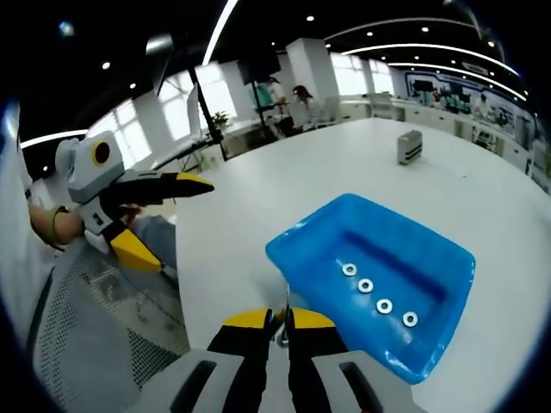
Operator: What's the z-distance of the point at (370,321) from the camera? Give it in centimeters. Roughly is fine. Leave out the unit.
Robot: 13
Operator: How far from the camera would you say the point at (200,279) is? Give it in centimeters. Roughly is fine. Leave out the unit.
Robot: 22
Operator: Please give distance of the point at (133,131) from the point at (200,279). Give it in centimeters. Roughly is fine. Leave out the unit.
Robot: 433
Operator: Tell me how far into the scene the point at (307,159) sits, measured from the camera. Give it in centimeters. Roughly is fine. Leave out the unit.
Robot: 47
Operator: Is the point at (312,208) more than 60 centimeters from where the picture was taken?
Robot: no
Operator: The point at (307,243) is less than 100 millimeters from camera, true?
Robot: no
